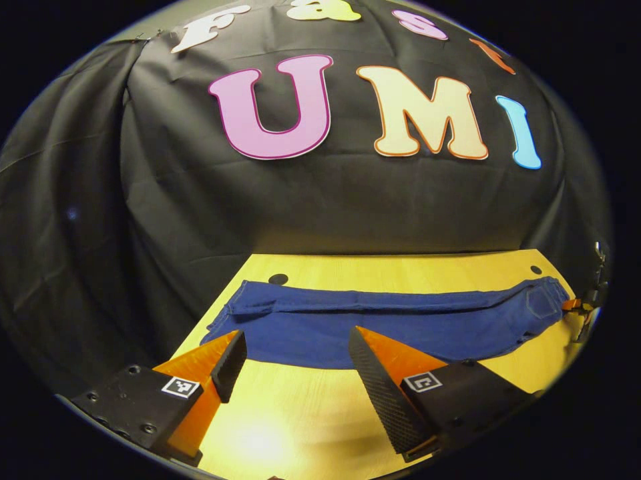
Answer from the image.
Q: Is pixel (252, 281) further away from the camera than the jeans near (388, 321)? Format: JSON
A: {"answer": true}
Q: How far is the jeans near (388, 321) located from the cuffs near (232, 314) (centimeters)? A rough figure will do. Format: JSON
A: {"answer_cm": 33}
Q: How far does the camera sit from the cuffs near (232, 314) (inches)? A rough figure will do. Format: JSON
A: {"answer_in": 16}
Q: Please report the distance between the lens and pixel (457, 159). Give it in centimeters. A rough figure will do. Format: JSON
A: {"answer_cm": 42}
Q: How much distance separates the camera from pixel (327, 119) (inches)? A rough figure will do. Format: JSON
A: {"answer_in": 16}
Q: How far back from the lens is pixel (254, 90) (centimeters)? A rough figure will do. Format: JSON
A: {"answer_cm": 37}
